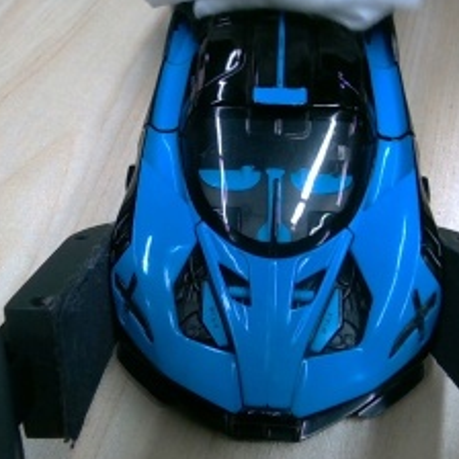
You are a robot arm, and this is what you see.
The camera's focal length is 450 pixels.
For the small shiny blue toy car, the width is 0.06 meters.
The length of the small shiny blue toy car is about 0.09 meters.
